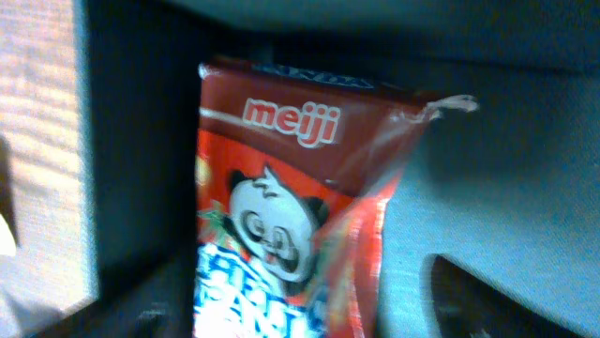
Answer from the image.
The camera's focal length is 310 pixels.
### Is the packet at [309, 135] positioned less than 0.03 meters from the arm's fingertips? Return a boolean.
false

